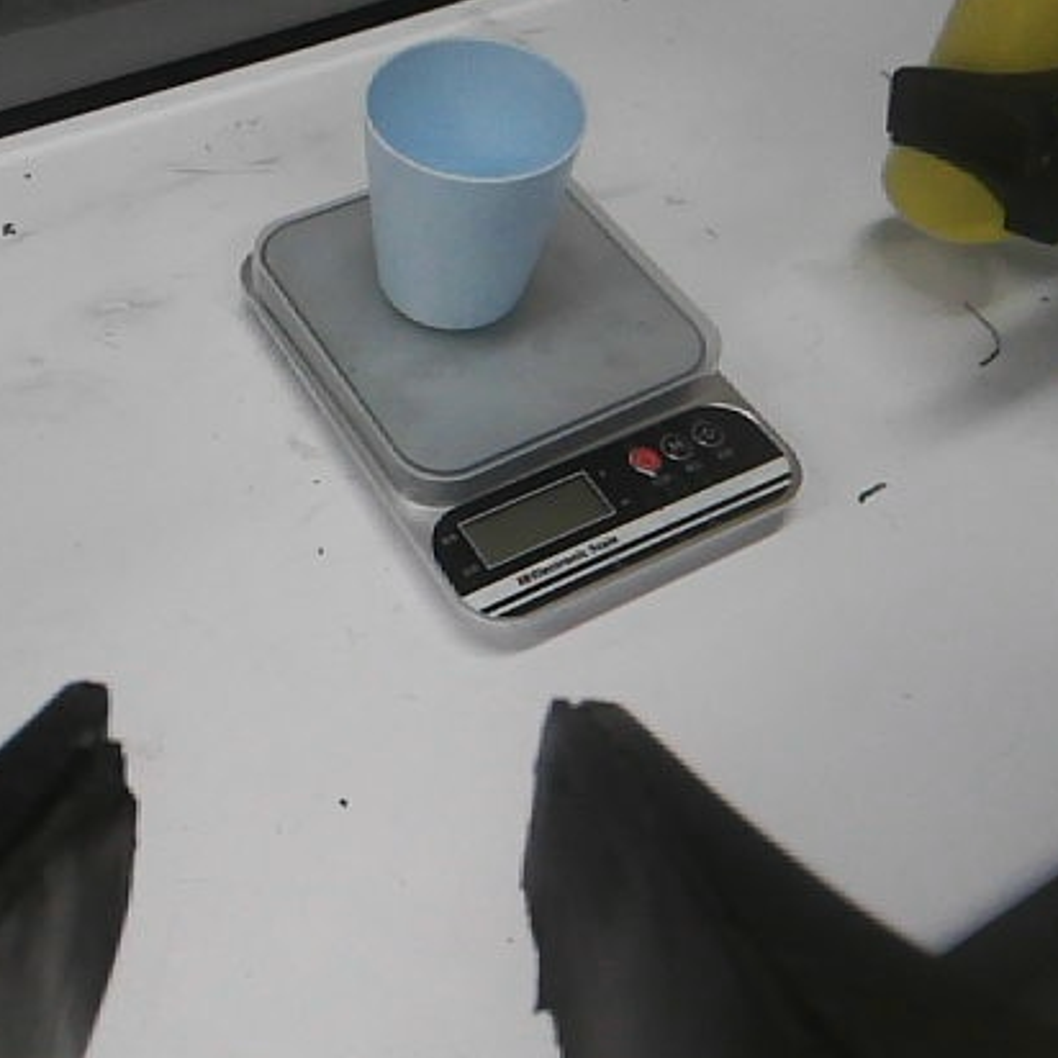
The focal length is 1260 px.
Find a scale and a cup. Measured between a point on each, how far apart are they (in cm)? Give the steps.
Scale: at (566, 455), depth: about 46.3 cm
Cup: at (473, 121), depth: about 45.8 cm
Difference in the image plane: about 12.6 cm
Depth difference = 46.3 - 45.8 = 0.5 cm
Distance = sqrt(difference in the image plane^2 + depth difference^2) = sqrt(12.6^2 + 0.5^2) = 12.6 cm
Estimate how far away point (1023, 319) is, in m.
0.544
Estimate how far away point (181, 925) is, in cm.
37.8
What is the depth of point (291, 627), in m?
0.440
